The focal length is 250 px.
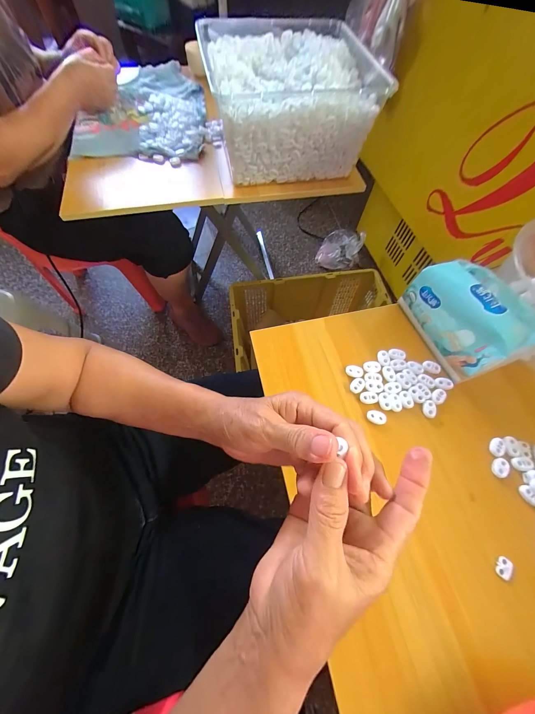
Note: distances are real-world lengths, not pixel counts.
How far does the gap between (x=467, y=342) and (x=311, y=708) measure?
86.9 centimetres

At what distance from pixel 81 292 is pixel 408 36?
4.312ft

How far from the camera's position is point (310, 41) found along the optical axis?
1.569 ft

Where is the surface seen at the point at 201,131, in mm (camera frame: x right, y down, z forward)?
(-147, -502, 554)

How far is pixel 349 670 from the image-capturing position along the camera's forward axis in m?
0.23

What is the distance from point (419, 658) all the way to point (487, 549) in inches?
4.76

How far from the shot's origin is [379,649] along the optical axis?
0.23m

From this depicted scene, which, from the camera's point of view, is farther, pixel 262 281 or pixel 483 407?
pixel 262 281

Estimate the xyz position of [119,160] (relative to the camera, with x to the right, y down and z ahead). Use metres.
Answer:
(-0.312, -0.413, 0.523)

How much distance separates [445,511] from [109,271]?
128.0 centimetres

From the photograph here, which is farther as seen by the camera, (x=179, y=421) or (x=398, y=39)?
(x=398, y=39)

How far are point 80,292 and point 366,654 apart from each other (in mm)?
1284

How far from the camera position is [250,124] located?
387 mm

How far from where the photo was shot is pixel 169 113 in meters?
0.57

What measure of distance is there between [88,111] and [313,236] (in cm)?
87.2

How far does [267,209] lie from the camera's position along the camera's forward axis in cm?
119.0

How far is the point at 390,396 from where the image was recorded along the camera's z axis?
31.6cm

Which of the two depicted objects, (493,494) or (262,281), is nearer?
(493,494)

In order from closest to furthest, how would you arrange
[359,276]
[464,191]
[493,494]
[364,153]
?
[493,494]
[464,191]
[359,276]
[364,153]

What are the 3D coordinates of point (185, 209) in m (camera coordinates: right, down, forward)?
(-0.348, -0.624, 1.055)

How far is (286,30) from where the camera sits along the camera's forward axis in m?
0.48

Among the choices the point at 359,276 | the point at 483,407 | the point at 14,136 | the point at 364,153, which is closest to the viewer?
the point at 483,407

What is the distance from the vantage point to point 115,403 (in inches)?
11.47
